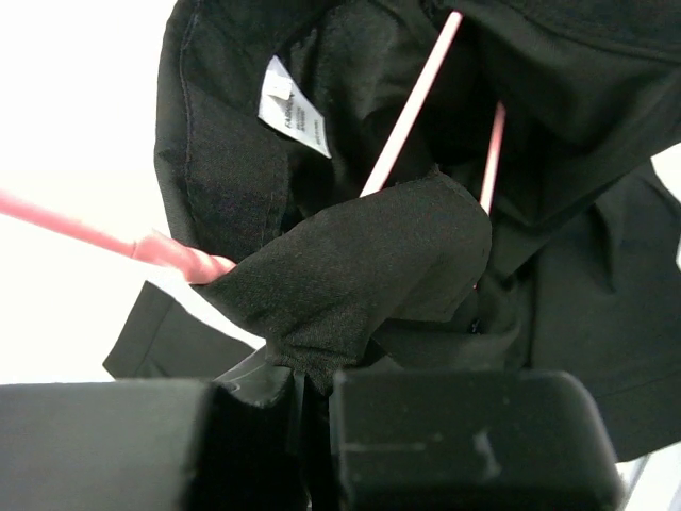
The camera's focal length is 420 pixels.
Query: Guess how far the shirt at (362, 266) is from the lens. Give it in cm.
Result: 8.4 cm
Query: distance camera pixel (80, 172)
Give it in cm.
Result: 48.9 cm
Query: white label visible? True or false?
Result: True
